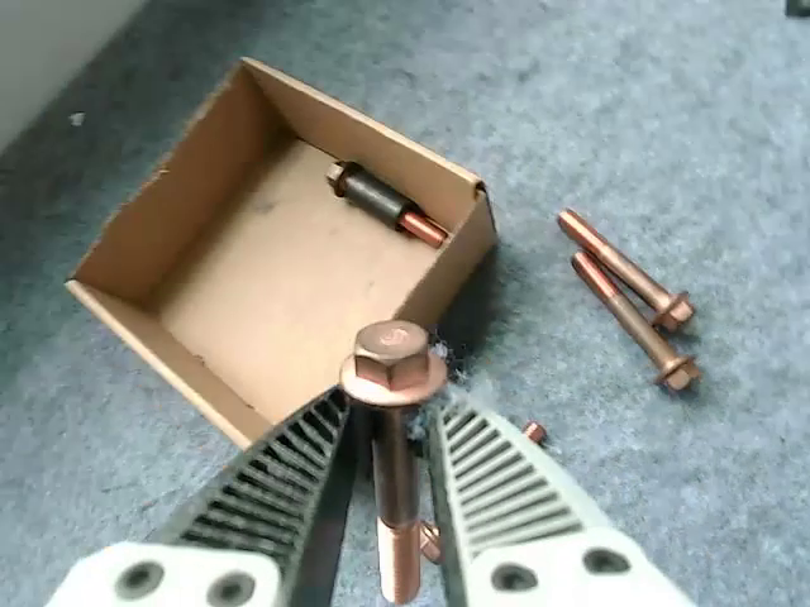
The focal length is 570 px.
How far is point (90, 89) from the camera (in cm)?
39.9
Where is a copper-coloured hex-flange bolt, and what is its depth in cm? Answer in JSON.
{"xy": [673, 309], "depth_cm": 24.3}
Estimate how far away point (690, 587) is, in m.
0.224
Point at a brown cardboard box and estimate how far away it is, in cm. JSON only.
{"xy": [241, 277], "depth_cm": 31.8}
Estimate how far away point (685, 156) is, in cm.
27.7
